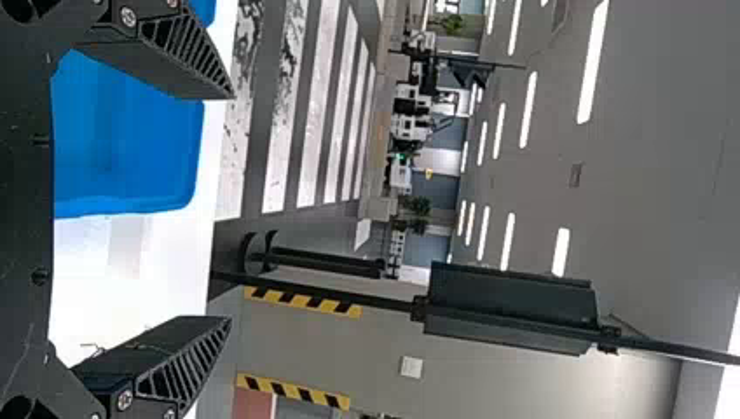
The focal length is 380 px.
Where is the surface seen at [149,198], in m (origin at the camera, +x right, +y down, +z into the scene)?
(-0.212, -0.010, 0.360)

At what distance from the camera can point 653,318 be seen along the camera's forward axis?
8.038ft

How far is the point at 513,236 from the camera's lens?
5.87m

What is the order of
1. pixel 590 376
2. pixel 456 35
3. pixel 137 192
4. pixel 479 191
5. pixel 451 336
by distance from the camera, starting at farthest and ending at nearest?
pixel 456 35
pixel 479 191
pixel 590 376
pixel 451 336
pixel 137 192

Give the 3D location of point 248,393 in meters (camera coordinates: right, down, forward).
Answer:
(-0.857, 1.309, 2.643)

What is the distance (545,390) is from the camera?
2250 mm

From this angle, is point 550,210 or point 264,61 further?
point 550,210

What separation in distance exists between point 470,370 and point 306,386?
3.432 feet

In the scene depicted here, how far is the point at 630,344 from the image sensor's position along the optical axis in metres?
1.48

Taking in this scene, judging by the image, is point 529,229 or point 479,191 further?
point 479,191

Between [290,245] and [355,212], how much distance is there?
3.08 m

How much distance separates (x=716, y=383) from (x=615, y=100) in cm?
245.3

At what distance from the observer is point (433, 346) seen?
233.1 centimetres

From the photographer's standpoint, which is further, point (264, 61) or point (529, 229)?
point (529, 229)

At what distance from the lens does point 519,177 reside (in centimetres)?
623.5

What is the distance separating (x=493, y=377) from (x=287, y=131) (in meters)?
2.19

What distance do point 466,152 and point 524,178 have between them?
6.02m

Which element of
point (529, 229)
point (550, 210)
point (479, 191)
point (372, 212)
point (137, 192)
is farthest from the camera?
point (479, 191)

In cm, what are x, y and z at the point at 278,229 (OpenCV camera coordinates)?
(-71.5, 16.7, 293.6)

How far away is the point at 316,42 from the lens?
3168 mm

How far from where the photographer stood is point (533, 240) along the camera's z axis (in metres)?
5.01

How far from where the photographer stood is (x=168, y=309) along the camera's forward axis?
1.696ft

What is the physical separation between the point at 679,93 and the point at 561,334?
2100 mm
